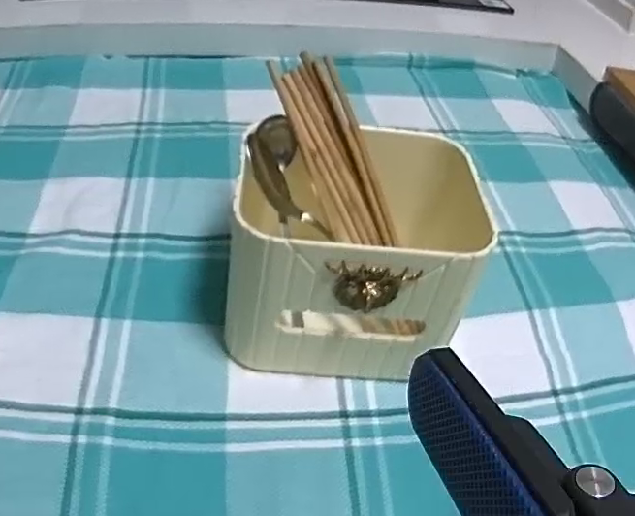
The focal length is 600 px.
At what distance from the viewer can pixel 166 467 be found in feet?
1.151

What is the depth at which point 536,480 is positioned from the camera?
0.082 meters

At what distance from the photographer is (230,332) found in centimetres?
40.4

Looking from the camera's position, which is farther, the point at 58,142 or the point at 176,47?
the point at 176,47

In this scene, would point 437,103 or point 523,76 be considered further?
point 523,76

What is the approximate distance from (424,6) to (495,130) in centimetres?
25.8

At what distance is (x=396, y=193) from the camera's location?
0.462 meters

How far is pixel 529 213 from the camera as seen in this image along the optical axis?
58.6 centimetres

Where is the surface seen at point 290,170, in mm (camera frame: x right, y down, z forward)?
(-19, -62, 426)

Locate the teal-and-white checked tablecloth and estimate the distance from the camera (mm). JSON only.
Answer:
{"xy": [64, 412], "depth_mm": 362}

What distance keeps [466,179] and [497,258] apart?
14.4 cm

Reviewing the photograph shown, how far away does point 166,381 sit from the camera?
39.6 centimetres

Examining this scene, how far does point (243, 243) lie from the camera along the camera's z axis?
0.342 meters

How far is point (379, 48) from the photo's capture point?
0.764 metres

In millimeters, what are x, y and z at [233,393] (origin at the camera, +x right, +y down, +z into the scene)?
(-54, 92, 399)

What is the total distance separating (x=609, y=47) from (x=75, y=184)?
0.813 meters

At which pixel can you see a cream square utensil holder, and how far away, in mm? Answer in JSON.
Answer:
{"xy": [355, 296], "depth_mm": 359}

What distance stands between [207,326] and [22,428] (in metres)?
0.153

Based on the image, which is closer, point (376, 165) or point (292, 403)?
point (292, 403)
